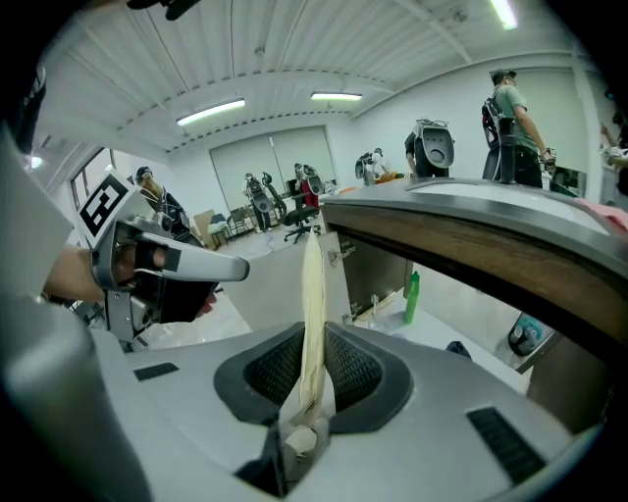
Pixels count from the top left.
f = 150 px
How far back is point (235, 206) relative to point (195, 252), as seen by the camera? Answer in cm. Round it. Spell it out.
Three hundred eighty-three centimetres.
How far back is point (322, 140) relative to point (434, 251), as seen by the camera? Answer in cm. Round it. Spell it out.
Three hundred ninety-three centimetres.
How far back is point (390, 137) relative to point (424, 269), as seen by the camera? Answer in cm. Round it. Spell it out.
Two hundred nine centimetres.
